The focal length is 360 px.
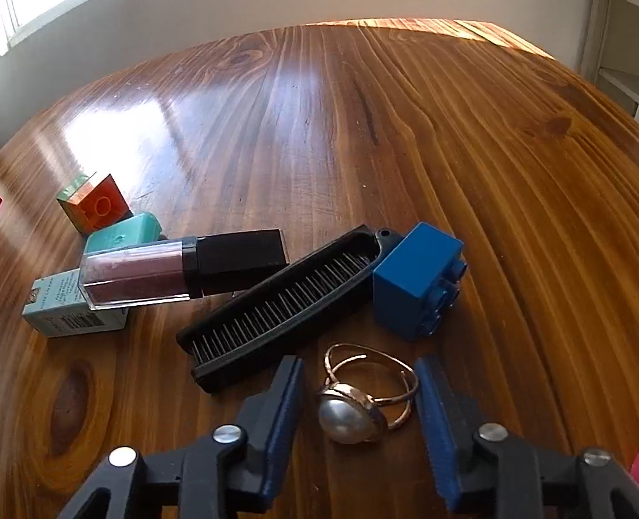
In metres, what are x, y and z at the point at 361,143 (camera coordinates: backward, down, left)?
(-0.235, -0.079, -0.027)

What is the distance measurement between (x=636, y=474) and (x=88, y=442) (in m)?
0.220

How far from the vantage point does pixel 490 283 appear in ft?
0.481

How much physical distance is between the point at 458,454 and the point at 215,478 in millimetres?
53

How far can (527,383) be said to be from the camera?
0.114 m

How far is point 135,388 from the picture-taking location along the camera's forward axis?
5.31 inches

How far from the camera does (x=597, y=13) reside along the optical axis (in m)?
0.760

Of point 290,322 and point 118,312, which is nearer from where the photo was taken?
point 290,322

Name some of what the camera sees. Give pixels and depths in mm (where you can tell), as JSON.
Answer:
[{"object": "pearl ring", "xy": [359, 401]}, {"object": "comb", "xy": [277, 310], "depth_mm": 138}]

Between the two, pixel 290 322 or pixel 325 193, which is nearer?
pixel 290 322

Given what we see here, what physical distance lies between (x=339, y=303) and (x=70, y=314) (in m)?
0.131

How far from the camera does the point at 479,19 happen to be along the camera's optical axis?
0.912 metres

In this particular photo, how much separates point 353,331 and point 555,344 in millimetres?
85

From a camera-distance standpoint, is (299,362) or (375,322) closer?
(299,362)

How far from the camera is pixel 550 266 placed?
147 millimetres

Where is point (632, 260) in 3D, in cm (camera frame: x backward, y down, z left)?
(-14.1, -0.2, -16.9)

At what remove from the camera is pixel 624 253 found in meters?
0.145

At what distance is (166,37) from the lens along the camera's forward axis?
0.962 metres
